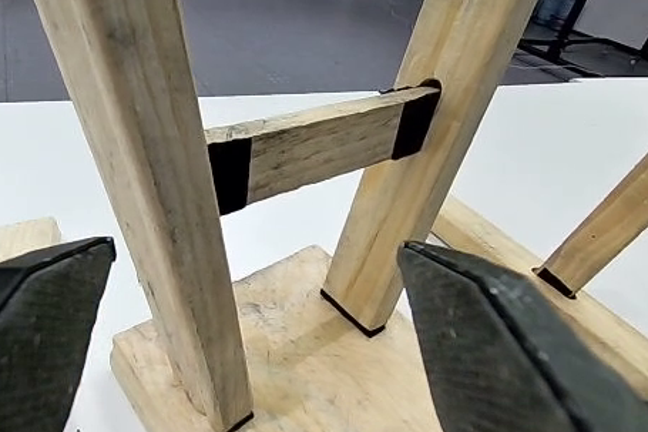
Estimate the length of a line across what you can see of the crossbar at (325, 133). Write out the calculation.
Actual span ≈ 2.5 cm
Endpoints: (320, 107), (335, 176)
Apparent span = √((335 − 320)² + (176 − 107)²) = 71 px
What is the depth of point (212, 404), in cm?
15.6
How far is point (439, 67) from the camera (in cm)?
16.6
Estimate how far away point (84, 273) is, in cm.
8.6
